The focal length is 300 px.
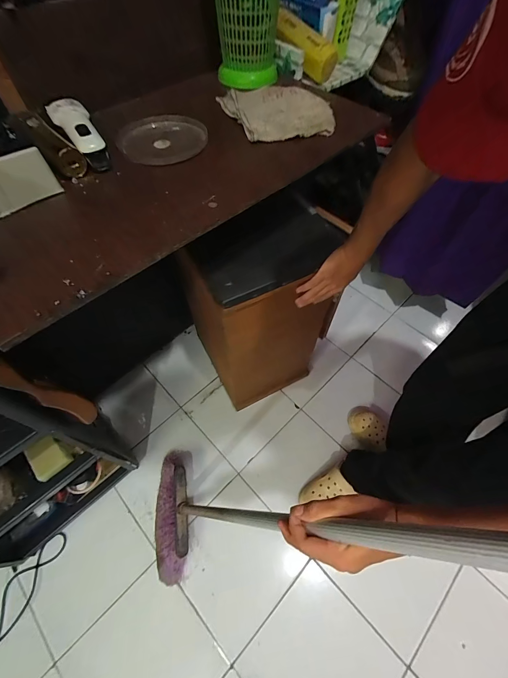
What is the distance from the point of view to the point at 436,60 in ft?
2.363

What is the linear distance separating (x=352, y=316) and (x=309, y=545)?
3.312ft

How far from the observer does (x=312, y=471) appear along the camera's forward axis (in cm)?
94.3

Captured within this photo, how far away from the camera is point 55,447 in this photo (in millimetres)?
685

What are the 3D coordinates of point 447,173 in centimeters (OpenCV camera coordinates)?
(19.6, -16.7, 30.1)

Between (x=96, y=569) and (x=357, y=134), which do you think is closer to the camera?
(x=357, y=134)

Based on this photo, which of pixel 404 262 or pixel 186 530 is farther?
pixel 404 262

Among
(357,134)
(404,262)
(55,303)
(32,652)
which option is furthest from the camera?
(404,262)

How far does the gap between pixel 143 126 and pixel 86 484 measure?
0.880 meters

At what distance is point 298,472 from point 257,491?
0.141 m

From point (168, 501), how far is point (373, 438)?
63.5 cm

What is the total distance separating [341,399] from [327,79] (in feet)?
2.943

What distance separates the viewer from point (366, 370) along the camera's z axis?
111.1 centimetres

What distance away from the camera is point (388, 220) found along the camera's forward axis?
0.420 meters

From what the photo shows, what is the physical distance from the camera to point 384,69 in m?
0.809

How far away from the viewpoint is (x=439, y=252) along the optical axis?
102.4 centimetres

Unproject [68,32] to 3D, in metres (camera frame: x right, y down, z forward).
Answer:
(-0.286, -0.473, 0.460)

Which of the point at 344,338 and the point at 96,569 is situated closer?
the point at 96,569

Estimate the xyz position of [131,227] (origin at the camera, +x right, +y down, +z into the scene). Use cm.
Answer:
(-14.6, -13.3, 35.5)

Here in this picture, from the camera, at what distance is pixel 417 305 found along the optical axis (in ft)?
4.101

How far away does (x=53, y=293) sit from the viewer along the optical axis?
0.962 feet

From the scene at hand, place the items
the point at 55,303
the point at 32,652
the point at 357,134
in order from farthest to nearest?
the point at 32,652 → the point at 357,134 → the point at 55,303

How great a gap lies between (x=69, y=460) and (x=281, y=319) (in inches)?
23.19
